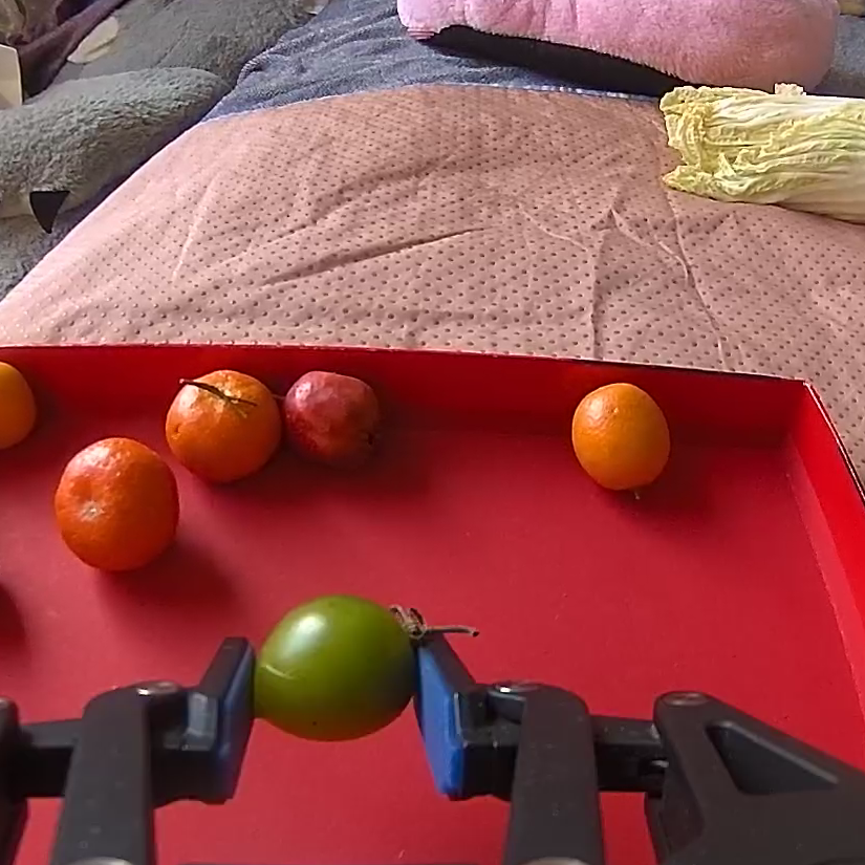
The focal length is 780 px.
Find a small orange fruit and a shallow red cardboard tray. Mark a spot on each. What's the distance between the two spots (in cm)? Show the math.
Small orange fruit: pixel (115, 498), depth ~ 22.4 cm
Shallow red cardboard tray: pixel (744, 583), depth ~ 22.9 cm
Gap in the image plane ~ 20.2 cm
Depth gap = 22.9 - 22.4 = 0.5 cm
Distance = sqrt(gap in the image plane**2 + depth gap**2) = sqrt(20.2**2 + 0.5**2) = 20.2 cm
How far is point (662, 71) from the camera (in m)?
0.462
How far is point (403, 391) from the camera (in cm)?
27.9
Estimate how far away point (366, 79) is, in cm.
55.5
